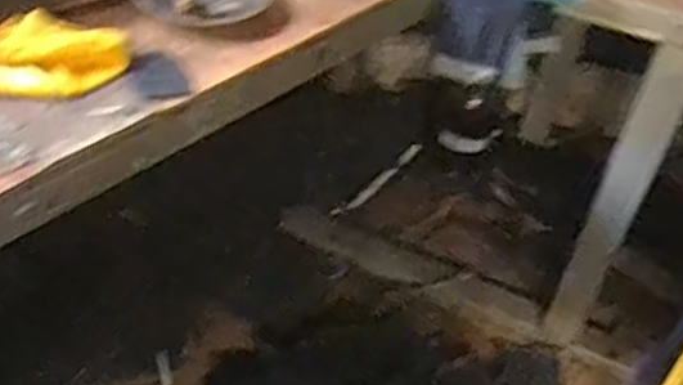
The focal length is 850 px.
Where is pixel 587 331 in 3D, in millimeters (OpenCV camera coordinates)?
(497, 283, 1860)

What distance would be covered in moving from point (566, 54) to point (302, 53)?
1036mm

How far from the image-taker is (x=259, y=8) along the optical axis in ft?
4.014

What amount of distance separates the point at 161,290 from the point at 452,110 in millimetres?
808

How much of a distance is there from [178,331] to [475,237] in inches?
27.56

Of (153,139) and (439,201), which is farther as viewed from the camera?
(439,201)

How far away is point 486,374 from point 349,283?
1.057 feet

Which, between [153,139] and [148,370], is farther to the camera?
[148,370]

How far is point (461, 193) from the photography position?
2.016 metres

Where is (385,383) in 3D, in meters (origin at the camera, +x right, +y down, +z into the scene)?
(0.075, 0.347, 1.607)

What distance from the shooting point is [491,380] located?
5.517 feet

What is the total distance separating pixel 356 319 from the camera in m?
1.721

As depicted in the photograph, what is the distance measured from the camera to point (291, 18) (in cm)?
121.0

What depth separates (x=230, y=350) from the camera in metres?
1.628

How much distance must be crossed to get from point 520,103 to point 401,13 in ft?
2.778

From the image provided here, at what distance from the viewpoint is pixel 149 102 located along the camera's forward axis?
40.94 inches

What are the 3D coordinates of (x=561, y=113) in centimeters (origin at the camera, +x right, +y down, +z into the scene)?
(51.4, -18.9, 210.8)

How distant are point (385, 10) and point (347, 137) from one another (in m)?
0.698

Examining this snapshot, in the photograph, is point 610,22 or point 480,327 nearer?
point 610,22

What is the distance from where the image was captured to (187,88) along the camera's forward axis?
107.6cm

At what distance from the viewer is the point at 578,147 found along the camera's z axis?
6.894 feet

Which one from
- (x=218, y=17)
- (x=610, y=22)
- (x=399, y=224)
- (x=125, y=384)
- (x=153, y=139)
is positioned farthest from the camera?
(x=399, y=224)

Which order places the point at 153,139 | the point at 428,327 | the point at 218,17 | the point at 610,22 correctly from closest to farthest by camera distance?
the point at 153,139
the point at 218,17
the point at 610,22
the point at 428,327
